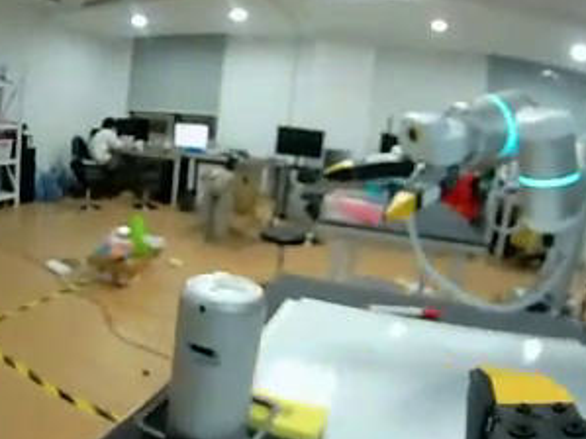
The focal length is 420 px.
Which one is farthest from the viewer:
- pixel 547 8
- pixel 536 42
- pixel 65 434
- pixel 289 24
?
pixel 289 24

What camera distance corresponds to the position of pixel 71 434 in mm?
1167

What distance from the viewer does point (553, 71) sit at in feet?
14.680

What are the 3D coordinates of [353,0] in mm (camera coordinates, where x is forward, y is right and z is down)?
(3744, 675, -2168)

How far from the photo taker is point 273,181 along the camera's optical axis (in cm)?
513.2

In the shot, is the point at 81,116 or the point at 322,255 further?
the point at 81,116

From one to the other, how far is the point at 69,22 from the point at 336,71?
11.905ft

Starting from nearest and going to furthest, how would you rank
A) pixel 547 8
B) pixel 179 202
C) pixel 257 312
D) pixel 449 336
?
pixel 257 312, pixel 449 336, pixel 547 8, pixel 179 202

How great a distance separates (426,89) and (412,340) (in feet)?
15.993

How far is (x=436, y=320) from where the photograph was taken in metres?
0.724

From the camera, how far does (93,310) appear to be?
2.124 metres

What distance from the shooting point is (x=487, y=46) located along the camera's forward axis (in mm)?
4407

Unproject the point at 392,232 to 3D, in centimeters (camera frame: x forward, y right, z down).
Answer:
(166.2, 40.8, 5.4)

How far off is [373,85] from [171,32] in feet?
9.252

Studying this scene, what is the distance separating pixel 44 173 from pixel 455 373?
17.910ft

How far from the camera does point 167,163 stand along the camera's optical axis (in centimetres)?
540.5

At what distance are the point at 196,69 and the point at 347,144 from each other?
2251mm

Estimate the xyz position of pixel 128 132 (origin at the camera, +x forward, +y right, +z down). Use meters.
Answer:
(5.442, -2.304, -1.228)

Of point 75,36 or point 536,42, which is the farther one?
point 75,36

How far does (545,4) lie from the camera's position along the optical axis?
2.970m

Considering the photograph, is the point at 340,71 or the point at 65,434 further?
the point at 340,71

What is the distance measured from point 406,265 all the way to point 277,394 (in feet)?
10.869

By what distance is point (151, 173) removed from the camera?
5.379 metres
